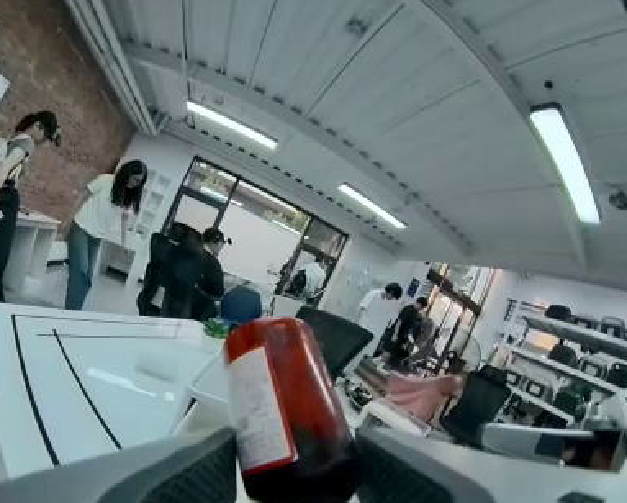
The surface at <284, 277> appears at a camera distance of 401 cm.
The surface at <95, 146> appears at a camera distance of 267 cm.
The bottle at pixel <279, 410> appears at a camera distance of 7 cm.
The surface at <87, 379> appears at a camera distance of 24 cm.
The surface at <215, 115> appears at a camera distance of 268 cm.
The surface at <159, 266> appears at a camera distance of 166 cm.
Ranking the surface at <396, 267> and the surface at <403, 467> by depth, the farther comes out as the surface at <396, 267>.
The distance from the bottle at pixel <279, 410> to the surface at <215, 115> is 328 cm.
